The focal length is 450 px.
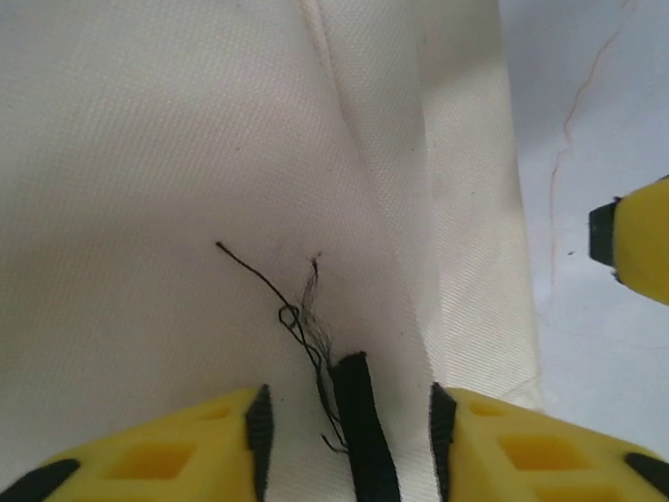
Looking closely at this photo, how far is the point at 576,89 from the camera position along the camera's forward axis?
218 mm

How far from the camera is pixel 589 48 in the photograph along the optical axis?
21.9cm

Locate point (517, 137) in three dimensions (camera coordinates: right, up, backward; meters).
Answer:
(0.087, 0.054, -0.209)

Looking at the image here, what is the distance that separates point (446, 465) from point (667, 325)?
0.739 ft

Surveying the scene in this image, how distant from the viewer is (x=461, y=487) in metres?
0.072

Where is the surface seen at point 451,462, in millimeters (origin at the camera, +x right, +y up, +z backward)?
(21, -37, -79)

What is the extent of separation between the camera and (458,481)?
7.5 centimetres

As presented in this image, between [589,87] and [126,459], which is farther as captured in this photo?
[589,87]

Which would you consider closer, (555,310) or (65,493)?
(65,493)

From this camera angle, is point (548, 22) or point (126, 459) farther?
point (548, 22)

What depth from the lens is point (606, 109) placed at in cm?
22.4

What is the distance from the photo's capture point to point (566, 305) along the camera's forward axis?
8.70 inches

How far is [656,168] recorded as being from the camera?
9.23 inches

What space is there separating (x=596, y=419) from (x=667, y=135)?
156 millimetres

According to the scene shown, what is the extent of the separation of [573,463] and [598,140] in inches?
8.04

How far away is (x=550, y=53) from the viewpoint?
8.37 inches

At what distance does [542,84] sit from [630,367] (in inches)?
6.11

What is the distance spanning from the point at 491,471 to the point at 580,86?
0.219 meters

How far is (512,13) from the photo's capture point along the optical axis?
8.09 inches

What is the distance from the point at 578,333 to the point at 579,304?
0.015 m

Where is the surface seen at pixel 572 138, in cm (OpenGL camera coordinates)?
(11.8, 5.6, -21.8)
